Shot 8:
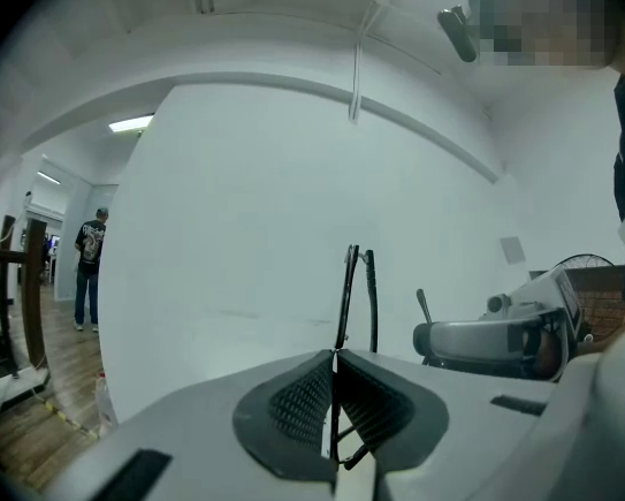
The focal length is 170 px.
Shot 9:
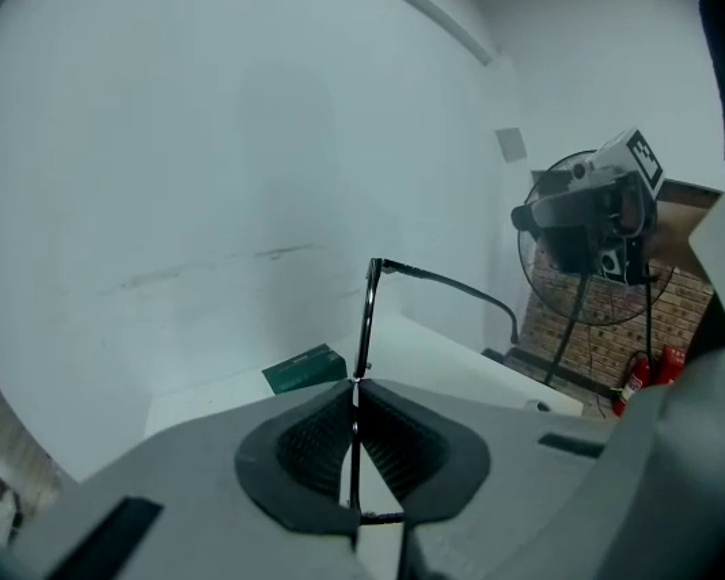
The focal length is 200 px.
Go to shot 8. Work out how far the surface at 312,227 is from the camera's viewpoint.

approx. 66.5 centimeters

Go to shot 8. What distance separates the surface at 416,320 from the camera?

approx. 67.3 centimeters

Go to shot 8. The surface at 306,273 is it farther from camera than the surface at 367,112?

no

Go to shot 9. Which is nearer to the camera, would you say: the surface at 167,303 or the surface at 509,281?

the surface at 167,303

